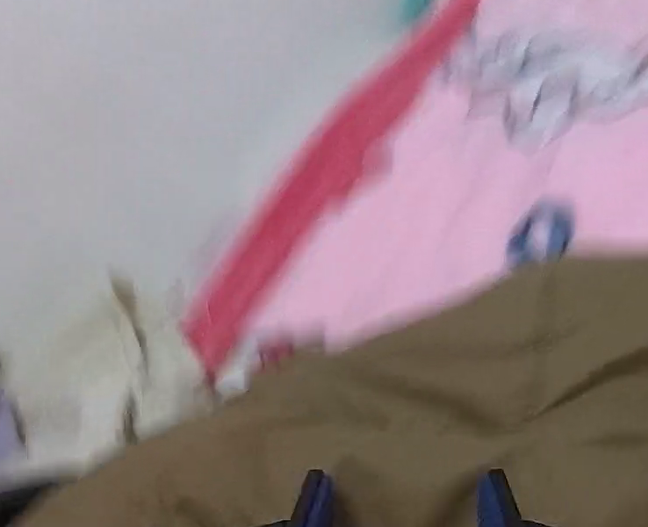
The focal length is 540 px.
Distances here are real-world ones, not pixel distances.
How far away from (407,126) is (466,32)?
26.7 centimetres

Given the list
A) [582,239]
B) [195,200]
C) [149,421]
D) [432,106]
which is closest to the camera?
[582,239]

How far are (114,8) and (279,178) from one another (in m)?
0.433

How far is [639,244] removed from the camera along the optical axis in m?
0.290

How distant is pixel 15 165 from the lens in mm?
692

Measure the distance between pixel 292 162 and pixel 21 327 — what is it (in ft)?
1.484

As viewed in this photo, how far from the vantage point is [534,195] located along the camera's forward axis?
0.384 m

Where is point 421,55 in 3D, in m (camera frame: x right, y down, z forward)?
(0.133, -0.313, 0.758)

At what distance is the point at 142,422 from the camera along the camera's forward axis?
423 millimetres

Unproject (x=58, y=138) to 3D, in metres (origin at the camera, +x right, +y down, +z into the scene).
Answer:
(-0.400, -0.199, 0.730)

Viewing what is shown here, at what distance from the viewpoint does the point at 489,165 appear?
452mm

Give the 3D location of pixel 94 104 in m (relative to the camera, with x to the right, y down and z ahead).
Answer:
(-0.358, -0.254, 0.762)

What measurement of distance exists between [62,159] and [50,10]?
0.244 meters

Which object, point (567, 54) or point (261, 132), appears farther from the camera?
point (261, 132)

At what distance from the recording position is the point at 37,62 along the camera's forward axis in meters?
0.697

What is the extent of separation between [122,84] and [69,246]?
0.859ft

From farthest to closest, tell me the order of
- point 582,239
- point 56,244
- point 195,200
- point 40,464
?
point 195,200 > point 56,244 > point 40,464 > point 582,239

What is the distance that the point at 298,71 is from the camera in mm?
997

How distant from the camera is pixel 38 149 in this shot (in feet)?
2.337

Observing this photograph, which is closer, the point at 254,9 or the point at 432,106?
the point at 432,106

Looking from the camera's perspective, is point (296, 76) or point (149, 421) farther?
point (296, 76)

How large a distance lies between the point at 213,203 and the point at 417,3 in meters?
0.624

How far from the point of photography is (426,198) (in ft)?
1.540
